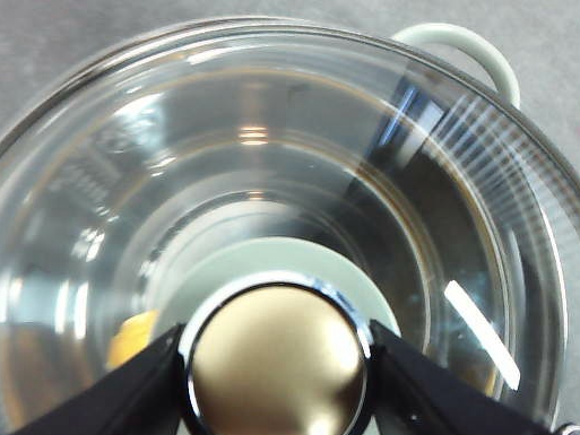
the spot at pixel (540, 248) depth estimate - 0.184 m
the spot at pixel (555, 83) compared to the spot at pixel (215, 307), nearer - The spot at pixel (215, 307)
distance from the spot at pixel (178, 290) to the spot at pixel (540, 248) - 0.131 m
